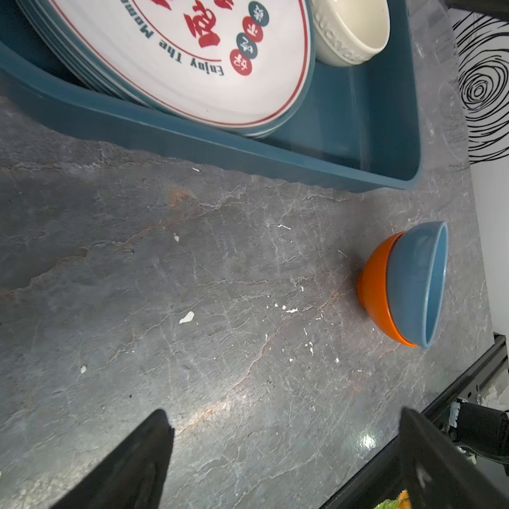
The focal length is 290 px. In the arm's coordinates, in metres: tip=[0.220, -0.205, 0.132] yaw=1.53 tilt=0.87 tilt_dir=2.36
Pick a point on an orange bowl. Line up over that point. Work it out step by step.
Orange bowl: pixel (376, 287)
Where the gripper would land: (164, 361)
Error right in the image ≈ 0.182 m
Error up in the image ≈ 0.049 m
Image right, in the arm's axes = (cos(yaw), sin(yaw)) = (cos(1.53), sin(1.53)) = (0.041, 0.999)
Image up, in the arm's axes = (-sin(yaw), cos(yaw)) = (-0.999, 0.041)
Move = error right · image right + error up · image up = 0.182 · (0.041, 0.999) + 0.049 · (-0.999, 0.041) = (-0.041, 0.184) m
New position = tip + move = (0.220, -0.205) + (-0.041, 0.184) = (0.179, -0.021) m
Length of the move = √((-0.041)² + 0.184²) = 0.189 m
Lined up already (within 0.02 m)? 0.189 ≥ 0.02, so no
